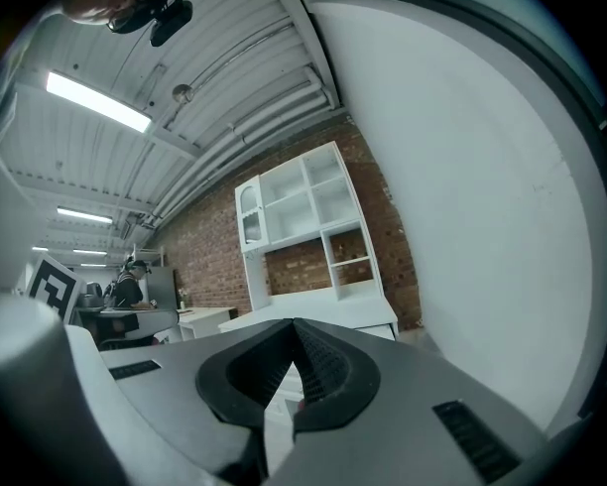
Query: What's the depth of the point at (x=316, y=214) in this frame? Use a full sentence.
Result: By my estimate, the point at (x=316, y=214) is 100.9 cm from the camera.
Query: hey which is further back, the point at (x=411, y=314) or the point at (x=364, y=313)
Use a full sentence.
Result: In terms of distance to the camera, between the point at (x=411, y=314) and the point at (x=364, y=313) the larger belongs to the point at (x=411, y=314).
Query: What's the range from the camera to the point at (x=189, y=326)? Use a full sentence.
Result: The range from the camera to the point at (x=189, y=326) is 104.2 cm.
